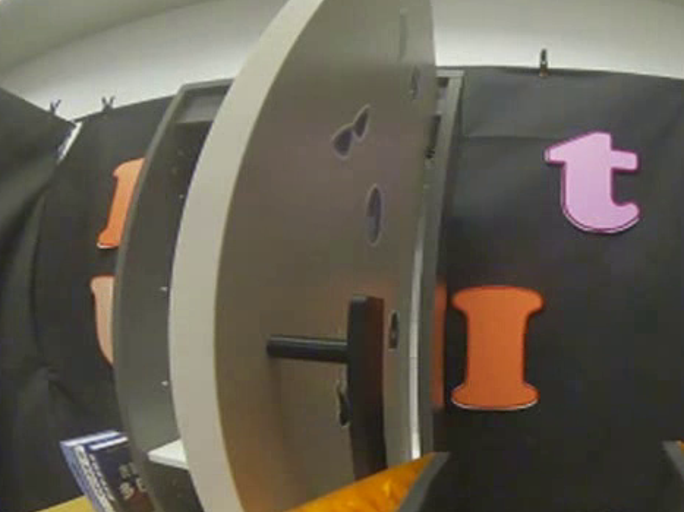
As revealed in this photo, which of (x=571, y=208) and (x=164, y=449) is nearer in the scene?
(x=164, y=449)

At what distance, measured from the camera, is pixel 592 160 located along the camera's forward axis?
101.7 centimetres

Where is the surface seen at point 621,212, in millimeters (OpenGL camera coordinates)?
(633, 127, -968)

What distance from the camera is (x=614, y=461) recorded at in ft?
2.791

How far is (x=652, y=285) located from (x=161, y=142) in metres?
1.048

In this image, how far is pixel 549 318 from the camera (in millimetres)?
963

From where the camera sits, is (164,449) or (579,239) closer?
(164,449)

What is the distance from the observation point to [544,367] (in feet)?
3.099

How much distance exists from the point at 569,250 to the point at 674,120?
0.525m

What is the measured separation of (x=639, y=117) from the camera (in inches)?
39.89

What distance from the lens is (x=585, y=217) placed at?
0.992 metres

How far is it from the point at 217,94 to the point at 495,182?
2.200ft

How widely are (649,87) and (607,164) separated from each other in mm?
327

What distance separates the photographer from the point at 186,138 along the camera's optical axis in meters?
0.771

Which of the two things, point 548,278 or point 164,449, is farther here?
point 548,278

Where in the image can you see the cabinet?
(157, 290)

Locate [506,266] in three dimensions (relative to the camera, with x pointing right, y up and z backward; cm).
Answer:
(36.1, -2.7, -101.8)

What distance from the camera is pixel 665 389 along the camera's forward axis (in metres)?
0.849
